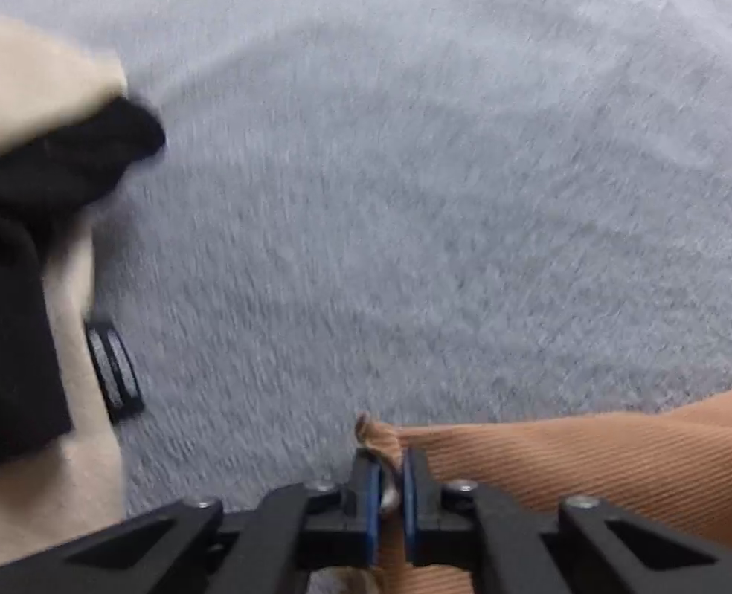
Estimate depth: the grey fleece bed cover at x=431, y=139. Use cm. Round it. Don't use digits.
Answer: twenty-four centimetres
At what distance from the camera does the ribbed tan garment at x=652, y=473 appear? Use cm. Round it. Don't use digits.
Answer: fourteen centimetres
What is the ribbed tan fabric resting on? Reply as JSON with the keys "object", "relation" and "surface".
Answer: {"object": "ribbed tan fabric", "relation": "on", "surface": "grey fuzzy cover"}
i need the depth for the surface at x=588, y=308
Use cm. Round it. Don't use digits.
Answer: twenty centimetres
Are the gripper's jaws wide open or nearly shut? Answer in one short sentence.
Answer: The gripper's jaws are nearly shut.
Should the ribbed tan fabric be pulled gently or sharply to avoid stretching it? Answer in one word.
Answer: Gently
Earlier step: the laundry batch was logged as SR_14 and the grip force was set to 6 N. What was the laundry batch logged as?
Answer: It was logged as SR_14.
